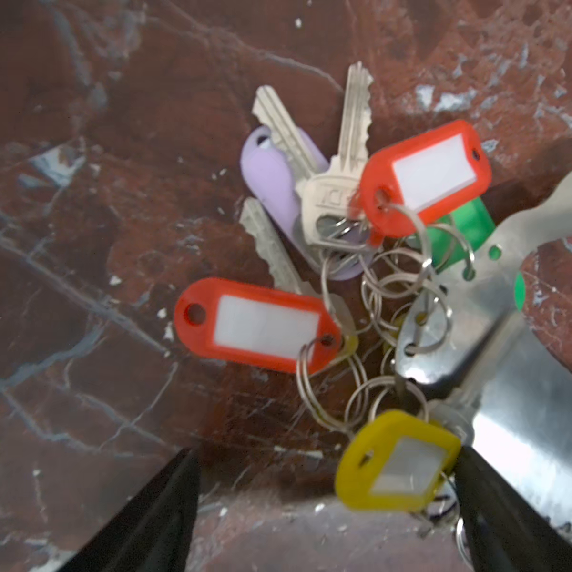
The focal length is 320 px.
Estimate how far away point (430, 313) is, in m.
0.093
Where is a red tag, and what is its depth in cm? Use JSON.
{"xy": [237, 322], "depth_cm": 9.4}
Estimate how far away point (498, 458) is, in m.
0.103
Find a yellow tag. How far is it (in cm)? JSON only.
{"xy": [399, 455], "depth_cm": 7.5}
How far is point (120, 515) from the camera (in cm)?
6.9
